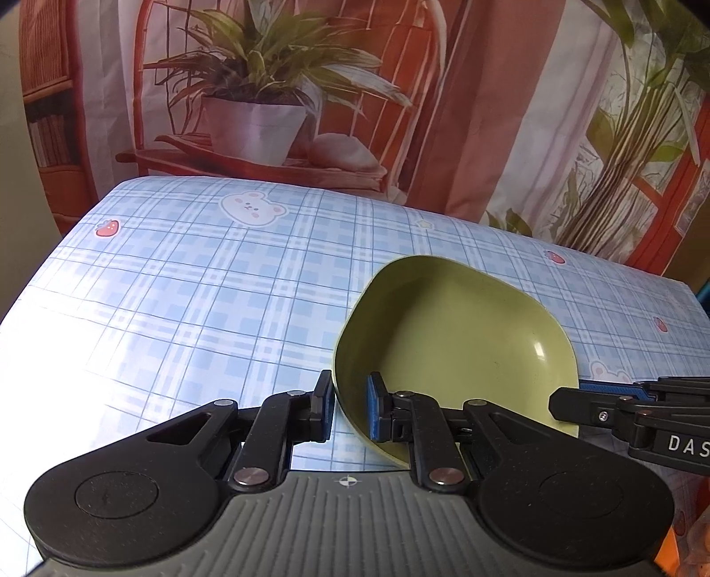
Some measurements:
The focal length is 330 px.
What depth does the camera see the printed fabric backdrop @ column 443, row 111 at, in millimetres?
336 mm
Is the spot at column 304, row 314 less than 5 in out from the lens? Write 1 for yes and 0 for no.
0
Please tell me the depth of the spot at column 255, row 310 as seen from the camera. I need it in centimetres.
20.2 cm
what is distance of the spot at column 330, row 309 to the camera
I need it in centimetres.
21.3 cm
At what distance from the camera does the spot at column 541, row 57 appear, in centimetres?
25.5 cm
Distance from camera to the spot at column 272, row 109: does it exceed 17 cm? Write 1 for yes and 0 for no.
1
